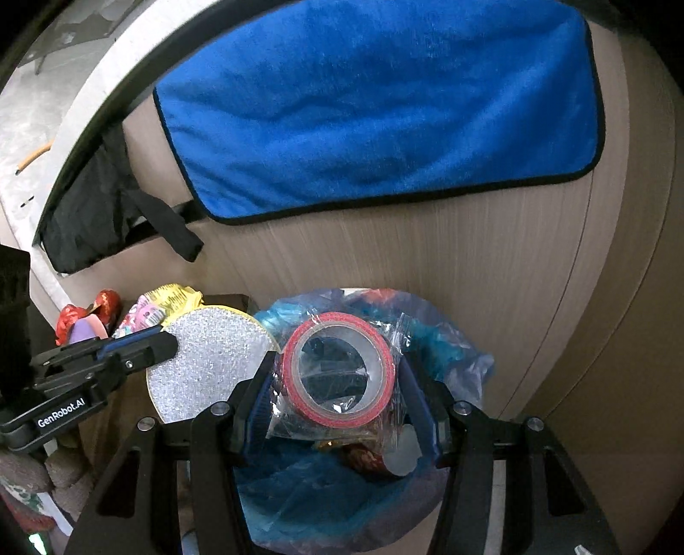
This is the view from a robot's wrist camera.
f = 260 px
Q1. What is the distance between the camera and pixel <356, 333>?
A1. 11.8 cm

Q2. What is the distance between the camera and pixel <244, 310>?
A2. 29.1 cm

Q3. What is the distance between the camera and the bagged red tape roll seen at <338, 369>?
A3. 11.8 cm

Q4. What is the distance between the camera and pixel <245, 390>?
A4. 8.7 cm

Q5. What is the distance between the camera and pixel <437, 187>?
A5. 16.7 cm

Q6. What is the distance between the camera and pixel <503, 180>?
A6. 15.1 cm

